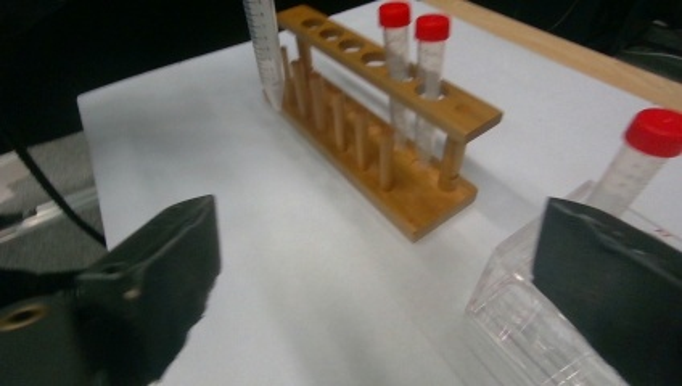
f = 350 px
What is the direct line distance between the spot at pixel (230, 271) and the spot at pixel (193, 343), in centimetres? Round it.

5

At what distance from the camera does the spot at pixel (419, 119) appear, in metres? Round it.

0.25

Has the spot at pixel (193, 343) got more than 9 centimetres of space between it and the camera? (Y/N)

Y

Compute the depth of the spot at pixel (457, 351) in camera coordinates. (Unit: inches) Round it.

8

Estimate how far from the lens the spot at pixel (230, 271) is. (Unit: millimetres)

250

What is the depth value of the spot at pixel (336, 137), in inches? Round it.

12

